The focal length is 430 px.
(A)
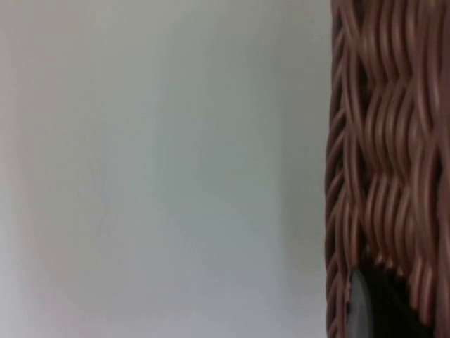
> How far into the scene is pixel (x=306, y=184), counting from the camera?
33.1 cm
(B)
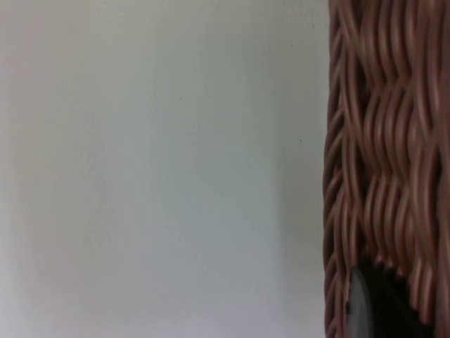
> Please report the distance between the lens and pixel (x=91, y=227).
26.3 cm
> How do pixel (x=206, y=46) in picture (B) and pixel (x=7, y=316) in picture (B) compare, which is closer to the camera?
Pixel (x=7, y=316) in picture (B)
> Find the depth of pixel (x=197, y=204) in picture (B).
29.3 cm
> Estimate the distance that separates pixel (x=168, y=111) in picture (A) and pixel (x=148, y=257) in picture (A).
9.6 cm
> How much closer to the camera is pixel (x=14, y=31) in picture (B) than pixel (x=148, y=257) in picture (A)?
3.7 cm
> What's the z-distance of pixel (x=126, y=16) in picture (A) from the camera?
26.8 cm
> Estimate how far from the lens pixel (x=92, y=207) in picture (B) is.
26.3 cm
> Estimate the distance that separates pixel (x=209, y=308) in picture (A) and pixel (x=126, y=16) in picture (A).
19.9 cm
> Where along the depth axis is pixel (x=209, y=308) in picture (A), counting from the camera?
30.1 cm
